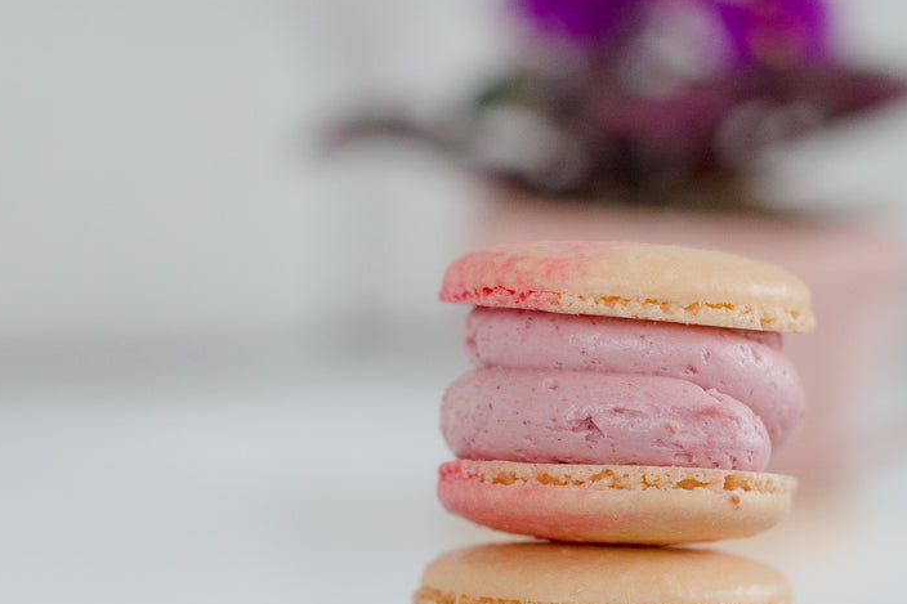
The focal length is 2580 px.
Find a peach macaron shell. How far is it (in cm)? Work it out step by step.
Pixel: (607, 587)
Opposite edges: (425, 580), (789, 594)
Apparent size = sqrt((789 - 425)^2 + (594 - 580)^2) = 364 px
True size ≈ 4.9 cm
Depth = focal length * true size / apparent size = 2580 * 4.9 / 364 = 34.7 cm
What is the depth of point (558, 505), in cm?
34.8
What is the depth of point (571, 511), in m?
0.35
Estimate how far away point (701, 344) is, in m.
0.35
